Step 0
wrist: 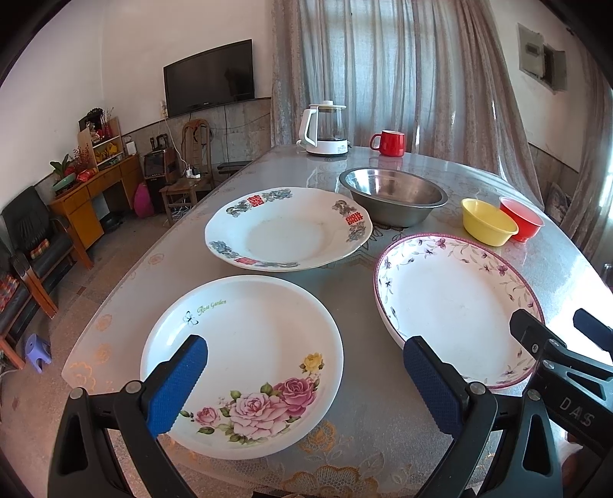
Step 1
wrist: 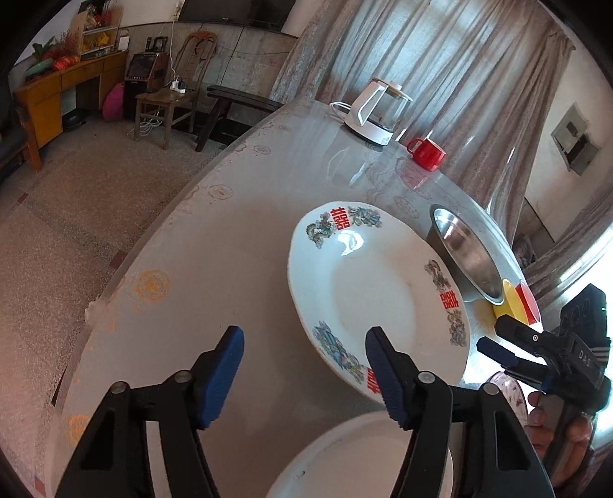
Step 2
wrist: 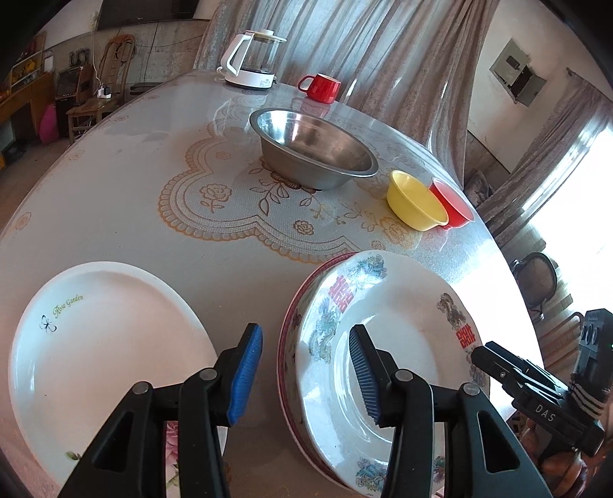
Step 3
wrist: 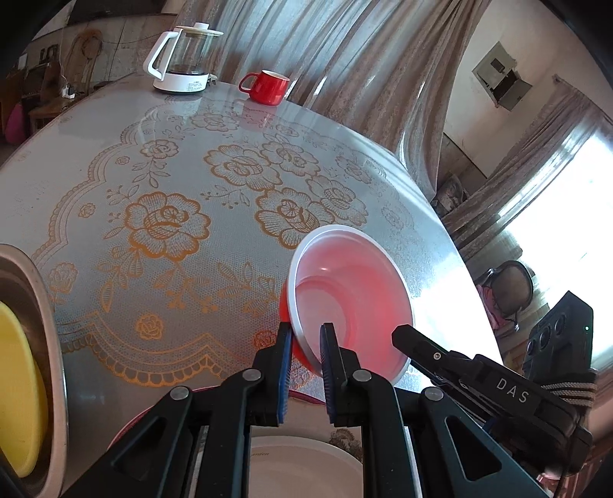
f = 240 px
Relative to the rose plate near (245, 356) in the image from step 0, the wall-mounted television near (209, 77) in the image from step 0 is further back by 1.308 metres.
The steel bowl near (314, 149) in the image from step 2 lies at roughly 0.308 metres from the camera.
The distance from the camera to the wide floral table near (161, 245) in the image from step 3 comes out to 0.180 metres.
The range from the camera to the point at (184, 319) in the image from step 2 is 0.114 metres.
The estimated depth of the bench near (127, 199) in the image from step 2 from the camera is 0.170 metres.
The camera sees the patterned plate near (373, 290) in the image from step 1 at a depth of 0.211 metres.
